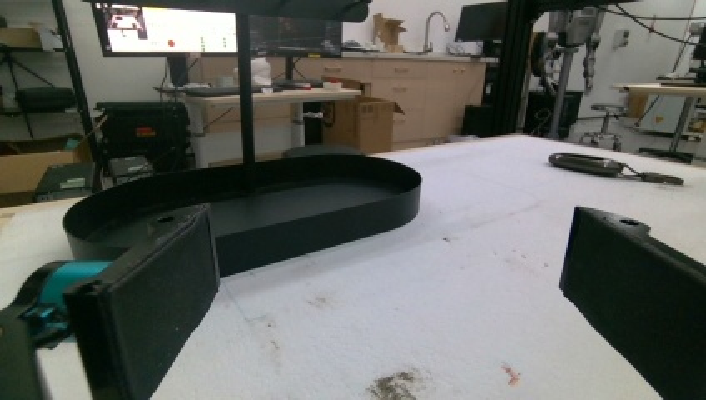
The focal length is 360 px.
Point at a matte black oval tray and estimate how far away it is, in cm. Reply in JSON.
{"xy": [295, 205], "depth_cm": 36.1}
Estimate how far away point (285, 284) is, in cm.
23.3
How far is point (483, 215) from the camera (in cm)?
34.5
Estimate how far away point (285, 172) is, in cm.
40.8
